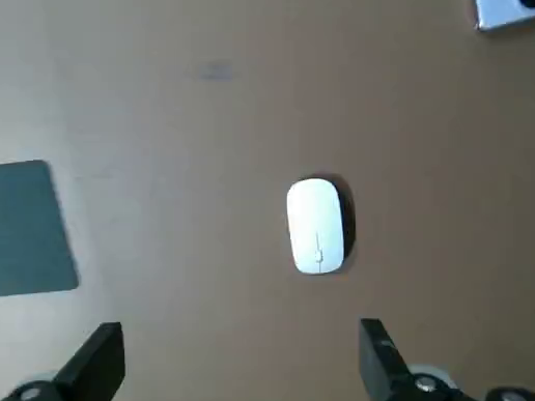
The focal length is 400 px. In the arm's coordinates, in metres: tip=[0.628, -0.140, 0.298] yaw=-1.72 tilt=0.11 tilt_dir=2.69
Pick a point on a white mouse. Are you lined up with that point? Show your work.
White mouse: at (312, 199)
Where the gripper would land: (268, 172)
Offset right in the picture ≈ 0.049 m
Offset up in the picture ≈ -0.028 m
Picture right, in the arm's axes = (cos(yaw), sin(yaw)) = (cos(-1.72), sin(-1.72)) = (-0.149, -0.989)
Picture up, in the arm's axes = (-sin(yaw), cos(yaw)) = (0.989, -0.149)
Move = offset right * picture right + offset up * picture up = 0.049 * (-0.149, -0.989) + (-0.028) * (0.989, -0.149) = (-0.035, -0.044) m
New position = tip + move = (0.628, -0.140) + (-0.035, -0.044) = (0.593, -0.184) m
Distance to move = sqrt((-0.035)^2 + (-0.044)^2) = 0.056 m
Lined up (within 0.02 m)? 0.056 >= 0.02, so no
